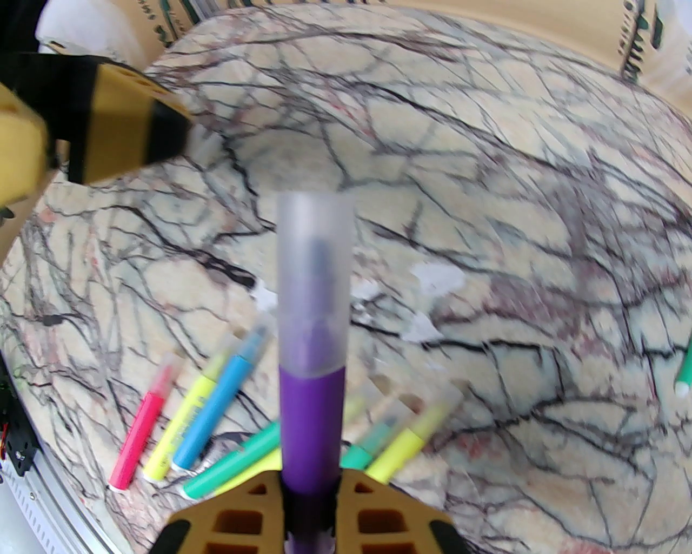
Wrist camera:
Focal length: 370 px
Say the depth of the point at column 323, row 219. 2.5 inches.
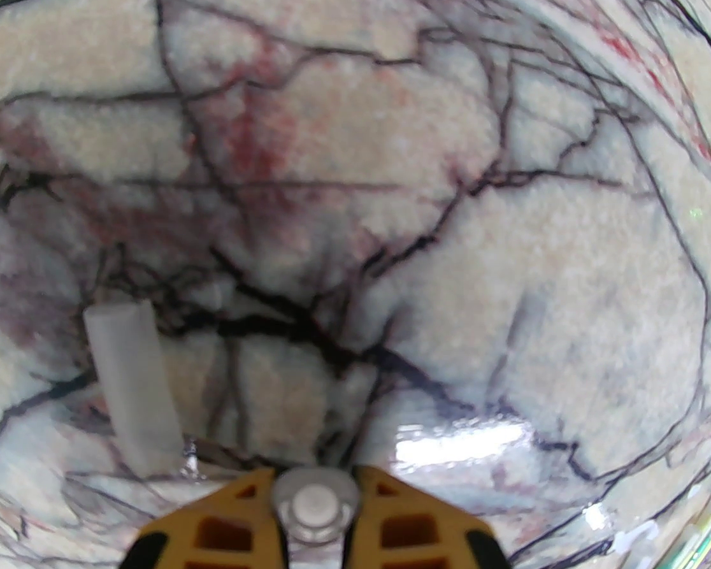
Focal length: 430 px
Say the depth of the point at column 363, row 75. 3.2 inches.
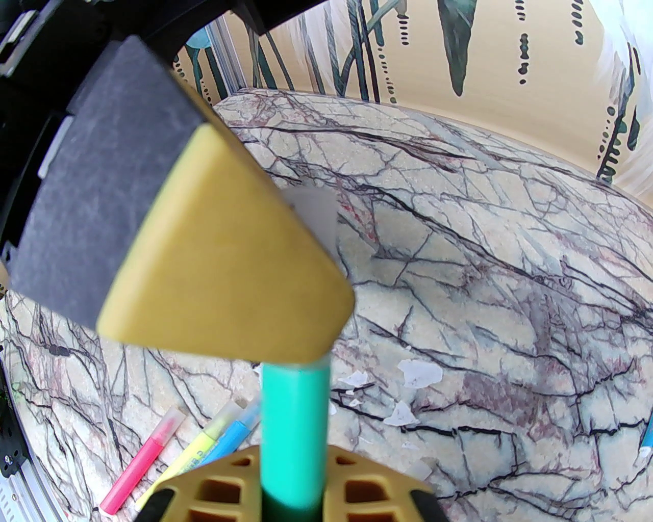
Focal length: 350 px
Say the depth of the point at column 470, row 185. 13.8 inches.
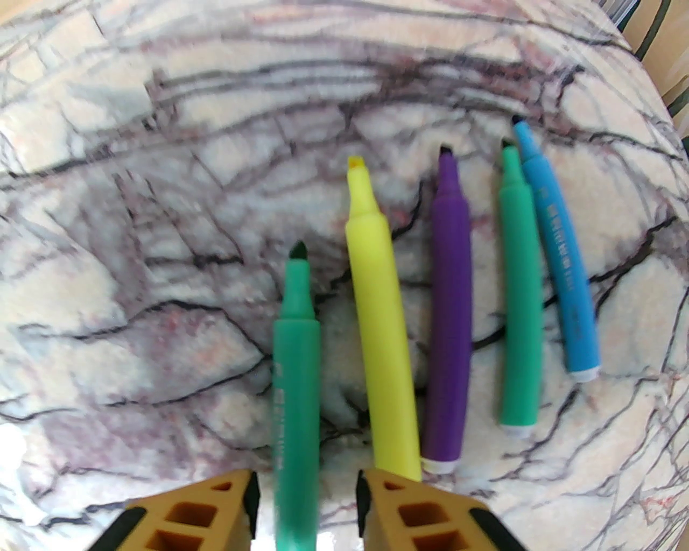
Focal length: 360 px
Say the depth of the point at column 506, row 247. 4.9 inches.
